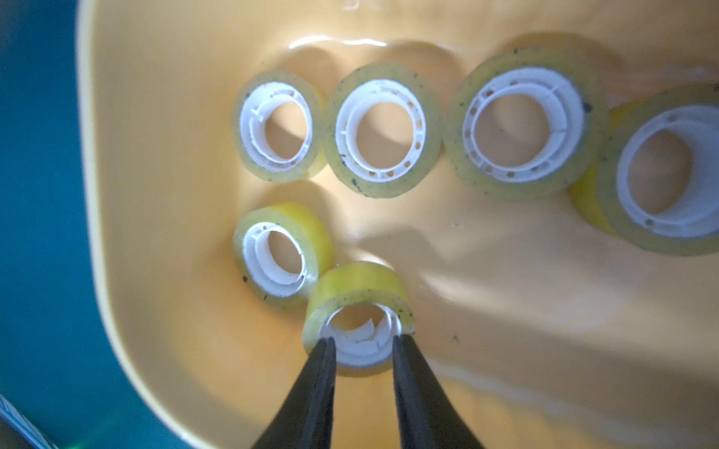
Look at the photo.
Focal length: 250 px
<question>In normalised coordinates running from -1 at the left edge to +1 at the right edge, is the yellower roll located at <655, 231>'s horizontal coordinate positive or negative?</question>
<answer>positive</answer>
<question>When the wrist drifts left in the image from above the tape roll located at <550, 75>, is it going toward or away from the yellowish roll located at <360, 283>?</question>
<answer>toward</answer>
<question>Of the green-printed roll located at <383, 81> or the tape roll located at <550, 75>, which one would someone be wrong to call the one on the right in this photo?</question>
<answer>the green-printed roll</answer>
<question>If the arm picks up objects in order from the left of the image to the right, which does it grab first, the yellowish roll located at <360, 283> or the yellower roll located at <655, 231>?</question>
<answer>the yellowish roll</answer>
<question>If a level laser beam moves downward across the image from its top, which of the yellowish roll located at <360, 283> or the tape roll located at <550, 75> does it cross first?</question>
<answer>the tape roll</answer>
